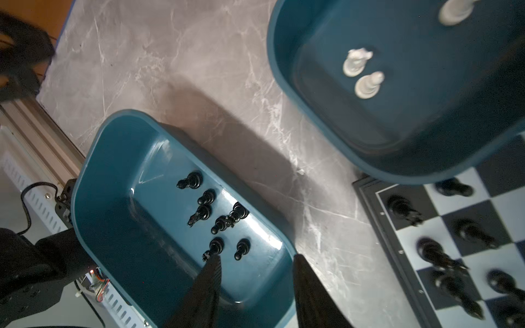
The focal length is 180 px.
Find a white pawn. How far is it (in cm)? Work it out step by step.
Position in the image: (369, 83)
Endpoints: (366, 75), (373, 95)
Span in pixels = √((373 - 366)² + (95 - 75)²) = 21 px
Actual span ≈ 1.9 cm
Distance from the camera = focal length × actual span / span in pixels = 180 × 1.9 / 21 = 16.3 cm
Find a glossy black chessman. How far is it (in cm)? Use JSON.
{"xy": [192, 181], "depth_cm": 22.3}
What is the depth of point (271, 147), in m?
0.210
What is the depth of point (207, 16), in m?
0.219
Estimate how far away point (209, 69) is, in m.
0.223
